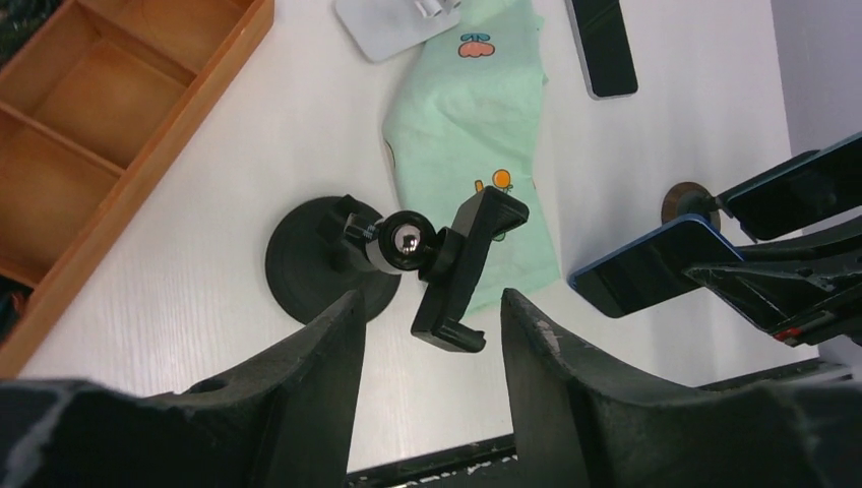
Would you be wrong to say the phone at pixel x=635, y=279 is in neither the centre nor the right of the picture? yes
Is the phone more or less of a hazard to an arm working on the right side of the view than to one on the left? more
